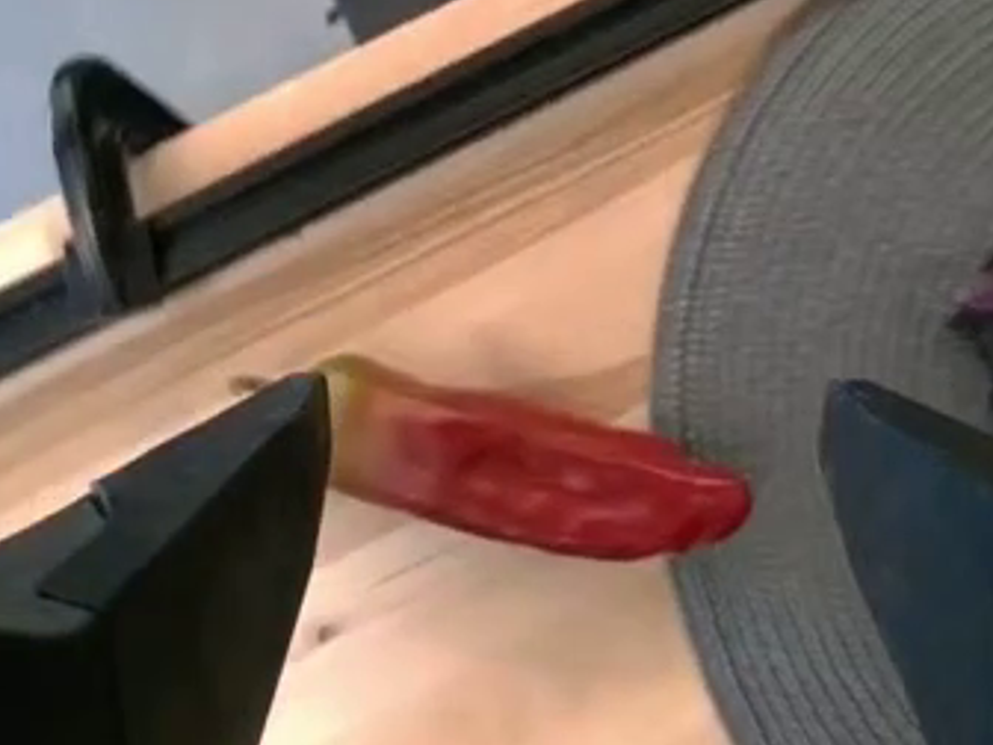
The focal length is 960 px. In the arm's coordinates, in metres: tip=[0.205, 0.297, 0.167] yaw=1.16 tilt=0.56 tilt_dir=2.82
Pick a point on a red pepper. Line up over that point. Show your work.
Red pepper: pixel (527, 468)
Where the gripper would land: (579, 446)
Offset right in the image ≈ -0.014 m
Offset up in the image ≈ -0.006 m
Image right, in the arm's axes = (cos(yaw), sin(yaw)) = (cos(1.16), sin(1.16)) = (0.399, 0.917)
Image up, in the arm's axes = (-sin(yaw), cos(yaw)) = (-0.917, 0.399)
Move = offset right · image right + offset up · image up = -0.014 · (0.399, 0.917) + (-0.006) · (-0.917, 0.399) = (0.000, -0.015) m
New position = tip + move = (0.205, 0.297) + (0.000, -0.015) = (0.205, 0.282) m
Length of the move = √(0.000² + (-0.015)²) = 0.015 m
Lined up to begin with (within 0.02 m)? 0.015 < 0.02, so yes
